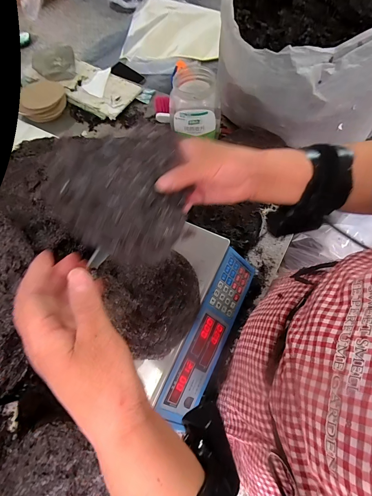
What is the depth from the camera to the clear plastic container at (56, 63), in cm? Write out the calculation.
Edges: (31, 63), (75, 63)
Physical size across the line of sight ≈ 16.4 cm
Size in the image = 75 − 31 = 44 px
Focal length ≈ 250 px
Depth = focal length × physical size / size in the image = 250 × 16.4 / 44 = 93.2 cm
